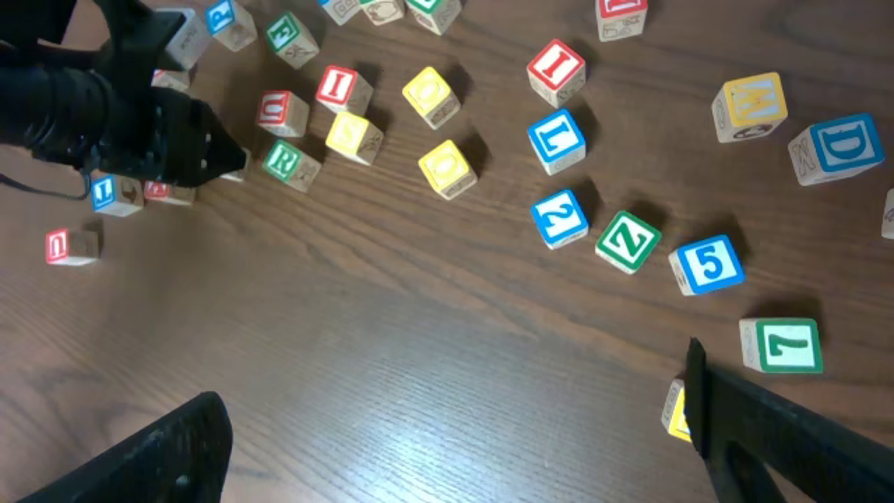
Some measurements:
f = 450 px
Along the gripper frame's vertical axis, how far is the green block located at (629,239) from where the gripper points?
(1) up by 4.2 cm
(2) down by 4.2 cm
(2)
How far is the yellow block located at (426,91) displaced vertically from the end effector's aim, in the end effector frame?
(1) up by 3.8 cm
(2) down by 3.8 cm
(1)
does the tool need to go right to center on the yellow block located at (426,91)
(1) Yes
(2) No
(2)
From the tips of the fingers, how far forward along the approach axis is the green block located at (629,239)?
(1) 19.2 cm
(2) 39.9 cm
(1)
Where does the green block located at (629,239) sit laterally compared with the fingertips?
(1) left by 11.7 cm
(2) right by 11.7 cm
(2)
